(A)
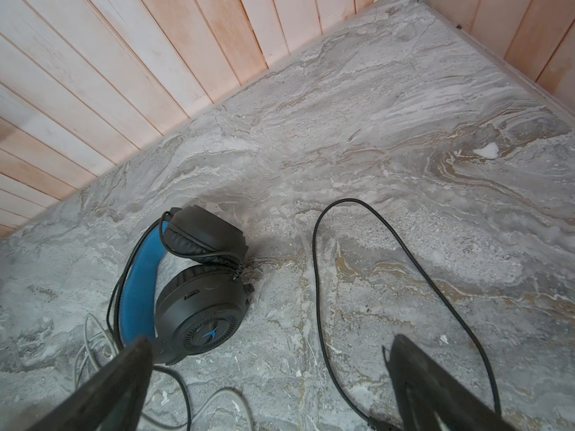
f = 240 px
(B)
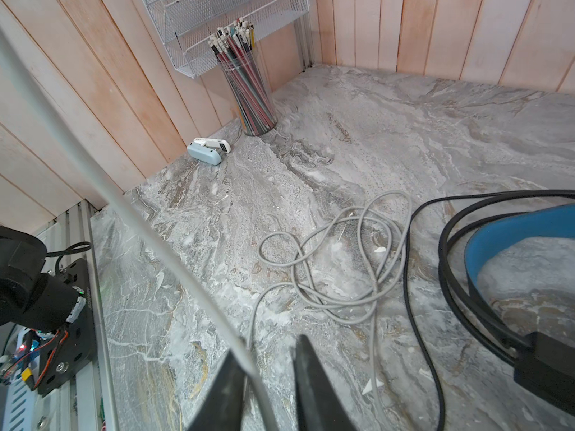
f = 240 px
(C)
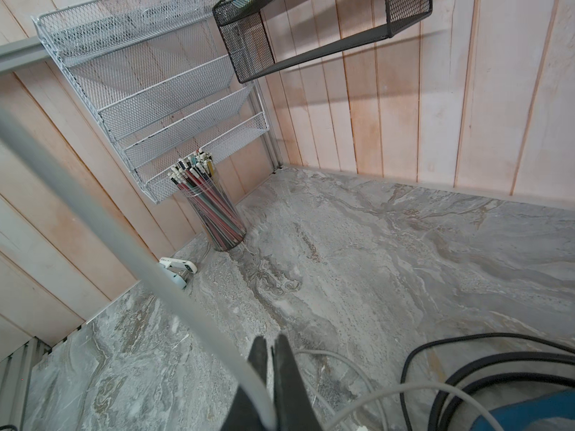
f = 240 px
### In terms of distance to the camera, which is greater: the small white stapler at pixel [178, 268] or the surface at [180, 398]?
Measured from the camera, the farther of the small white stapler at pixel [178, 268] and the surface at [180, 398] is the small white stapler at pixel [178, 268].

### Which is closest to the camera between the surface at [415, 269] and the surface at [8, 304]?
In the depth comparison of the surface at [415, 269] and the surface at [8, 304], the closer one is the surface at [415, 269].

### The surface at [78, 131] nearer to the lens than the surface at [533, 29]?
nope

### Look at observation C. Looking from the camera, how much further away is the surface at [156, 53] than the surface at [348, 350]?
The depth gap between the surface at [348, 350] and the farther surface at [156, 53] is 0.210 metres.

